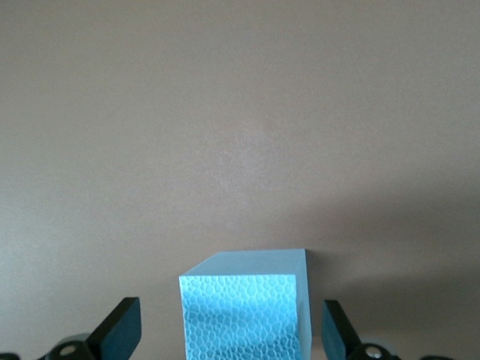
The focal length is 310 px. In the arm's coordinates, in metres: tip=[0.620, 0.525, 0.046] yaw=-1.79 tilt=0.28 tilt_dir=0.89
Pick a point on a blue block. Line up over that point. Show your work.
Blue block: at (243, 319)
Where the gripper would land: (234, 305)
Gap right in the picture ≈ 0.008 m
Gap up in the picture ≈ -0.001 m
Picture right, in the arm's axes = (cos(yaw), sin(yaw)) = (cos(-1.79), sin(-1.79)) = (-0.217, -0.976)
Picture up, in the arm's axes = (-sin(yaw), cos(yaw)) = (0.976, -0.217)
Move = gap right × picture right + gap up × picture up = 0.008 × (-0.217, -0.976) + (-0.001) × (0.976, -0.217) = (-0.003, -0.008) m
Target = tip + move = (0.620, 0.525) + (-0.003, -0.008) = (0.617, 0.517) m
Length of the move = √((-0.003)² + (-0.008)²) = 0.009 m
Lined up before the move (within 0.02 m)? 0.009 < 0.02, so yes
